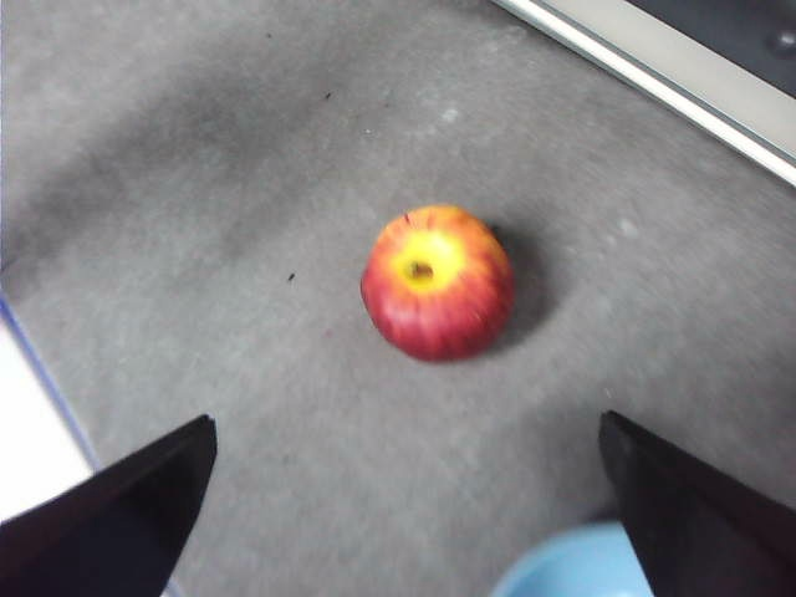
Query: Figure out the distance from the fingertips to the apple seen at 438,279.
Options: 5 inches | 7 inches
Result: 5 inches
